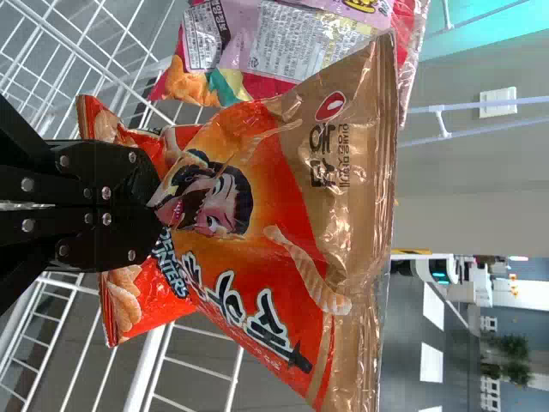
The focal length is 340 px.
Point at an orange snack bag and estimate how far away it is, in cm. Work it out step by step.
Pixel: (275, 201)
Opposite edges: (156, 212), (391, 224)
Span in pixels = √((391 − 156)² + (224 − 212)²) = 235 px
Physical span ≈ 10.7 cm
Distance = focal length × physical span ÷ span in pixels = 340 × 10.7 ÷ 235 = 15.5 cm
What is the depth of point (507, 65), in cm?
131.0
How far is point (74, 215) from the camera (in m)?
0.113
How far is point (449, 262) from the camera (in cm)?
339.9
